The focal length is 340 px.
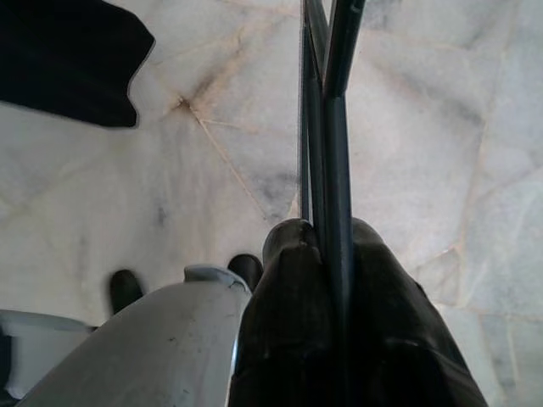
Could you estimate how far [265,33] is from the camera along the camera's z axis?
635 mm

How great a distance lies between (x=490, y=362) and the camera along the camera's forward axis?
2.085 feet

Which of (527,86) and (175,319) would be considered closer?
(175,319)

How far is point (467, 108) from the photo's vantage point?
640mm

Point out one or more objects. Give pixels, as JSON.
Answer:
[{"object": "thin dark hanger", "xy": [326, 118]}]

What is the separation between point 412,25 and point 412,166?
0.26 metres

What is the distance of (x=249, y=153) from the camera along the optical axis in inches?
24.82

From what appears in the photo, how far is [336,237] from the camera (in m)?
0.07

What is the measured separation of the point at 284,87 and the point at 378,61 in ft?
0.60

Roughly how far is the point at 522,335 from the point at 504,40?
0.56m

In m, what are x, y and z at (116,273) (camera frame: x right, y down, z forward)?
(-0.298, 0.147, 0.639)

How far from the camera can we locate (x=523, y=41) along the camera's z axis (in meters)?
0.64

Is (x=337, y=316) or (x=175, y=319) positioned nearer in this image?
(x=337, y=316)

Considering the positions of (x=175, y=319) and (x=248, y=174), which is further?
(x=248, y=174)

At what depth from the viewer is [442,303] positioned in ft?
2.09

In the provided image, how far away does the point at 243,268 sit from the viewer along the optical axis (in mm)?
610

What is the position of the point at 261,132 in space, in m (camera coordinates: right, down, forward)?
(-0.022, -0.118, 0.630)

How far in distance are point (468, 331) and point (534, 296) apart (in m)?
0.14
